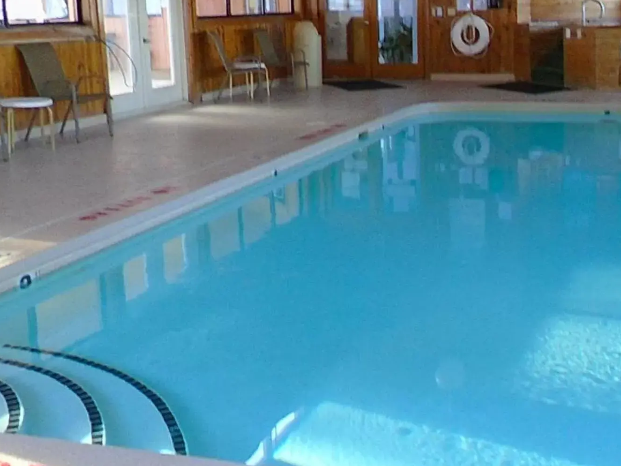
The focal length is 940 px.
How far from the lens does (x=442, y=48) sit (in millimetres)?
11988

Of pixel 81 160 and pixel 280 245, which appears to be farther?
pixel 81 160

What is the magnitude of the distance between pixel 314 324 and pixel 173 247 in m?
1.38

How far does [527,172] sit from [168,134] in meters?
3.11

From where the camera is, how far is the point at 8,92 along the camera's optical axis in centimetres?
777

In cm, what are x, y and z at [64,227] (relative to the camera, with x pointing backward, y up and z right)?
(-497, 3, -124)

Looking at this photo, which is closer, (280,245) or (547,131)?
(280,245)

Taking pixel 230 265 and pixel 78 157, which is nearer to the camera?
pixel 230 265

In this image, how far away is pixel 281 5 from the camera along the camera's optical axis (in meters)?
12.3

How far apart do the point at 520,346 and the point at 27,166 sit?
4.26 metres

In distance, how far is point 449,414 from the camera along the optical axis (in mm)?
3199

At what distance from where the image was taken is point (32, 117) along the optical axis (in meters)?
8.07

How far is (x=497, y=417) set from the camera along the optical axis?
3150 mm

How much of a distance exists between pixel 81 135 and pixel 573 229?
15.3ft

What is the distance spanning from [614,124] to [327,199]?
387cm

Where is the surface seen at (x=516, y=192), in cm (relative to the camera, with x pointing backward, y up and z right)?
(-633, 27, 141)

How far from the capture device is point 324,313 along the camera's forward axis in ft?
13.9

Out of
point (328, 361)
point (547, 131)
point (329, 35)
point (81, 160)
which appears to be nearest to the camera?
point (328, 361)

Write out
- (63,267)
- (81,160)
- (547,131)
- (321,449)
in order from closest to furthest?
1. (321,449)
2. (63,267)
3. (81,160)
4. (547,131)

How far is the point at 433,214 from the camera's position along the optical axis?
230 inches

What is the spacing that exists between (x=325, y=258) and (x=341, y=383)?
5.20ft

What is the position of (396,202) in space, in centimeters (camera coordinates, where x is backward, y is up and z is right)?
(-616, 20, 57)

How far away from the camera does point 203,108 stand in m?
10.1
